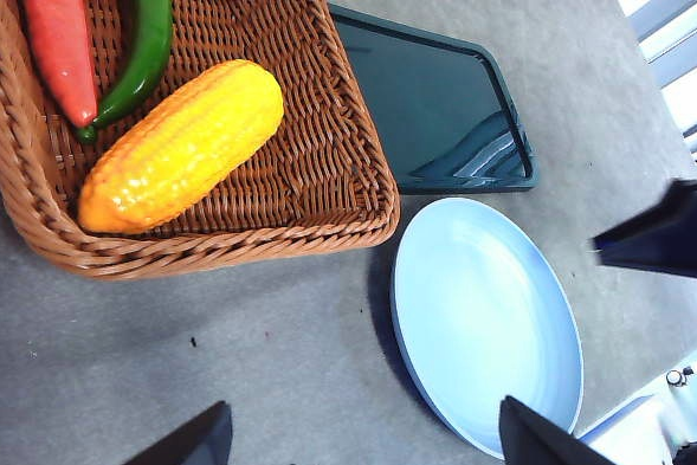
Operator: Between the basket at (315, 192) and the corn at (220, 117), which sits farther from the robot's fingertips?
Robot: basket
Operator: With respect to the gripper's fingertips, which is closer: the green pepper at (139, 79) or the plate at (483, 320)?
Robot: green pepper
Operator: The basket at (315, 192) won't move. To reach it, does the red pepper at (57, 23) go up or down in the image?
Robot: down
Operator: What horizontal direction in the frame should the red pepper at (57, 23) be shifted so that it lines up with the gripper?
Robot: right
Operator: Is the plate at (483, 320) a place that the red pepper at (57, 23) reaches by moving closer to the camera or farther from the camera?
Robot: farther
